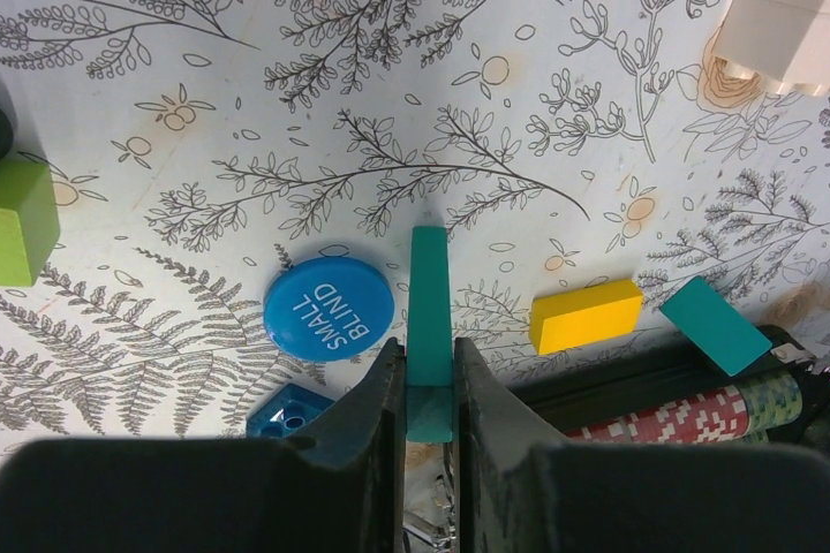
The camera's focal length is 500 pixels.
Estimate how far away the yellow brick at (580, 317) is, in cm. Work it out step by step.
True size ≈ 5.3 cm
Edges: (530, 328), (641, 304)
Size in the image = √((641 − 530)² + (328 − 304)²) = 114 px
Depth = focal length × true size ÷ size in the image = 500 × 5.3 ÷ 114 = 23.2 cm
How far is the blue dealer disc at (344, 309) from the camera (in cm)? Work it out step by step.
True size ≈ 4.8 cm
Edges: (265, 309), (393, 309)
Size in the image = 393 − 265 = 128 px
Depth = focal length × true size ÷ size in the image = 500 × 4.8 ÷ 128 = 18.8 cm
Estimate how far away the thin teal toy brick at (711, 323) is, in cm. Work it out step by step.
True size ≈ 5.0 cm
Edges: (678, 291), (752, 361)
Size in the image = √((752 − 678)² + (361 − 291)²) = 102 px
Depth = focal length × true size ÷ size in the image = 500 × 5.0 ÷ 102 = 24.5 cm
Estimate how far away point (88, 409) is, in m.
0.196
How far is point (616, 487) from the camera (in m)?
0.031
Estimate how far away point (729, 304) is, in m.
0.247
